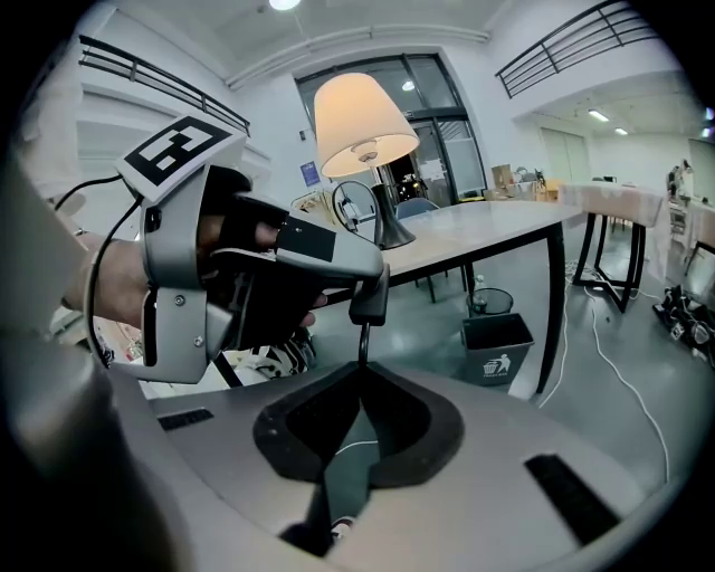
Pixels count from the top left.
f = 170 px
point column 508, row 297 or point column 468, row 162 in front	Point column 508, row 297.
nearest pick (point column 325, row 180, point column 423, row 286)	Point column 423, row 286.
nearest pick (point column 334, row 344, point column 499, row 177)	Point column 334, row 344.
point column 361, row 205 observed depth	3.42 m.
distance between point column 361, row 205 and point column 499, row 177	2.99 m.
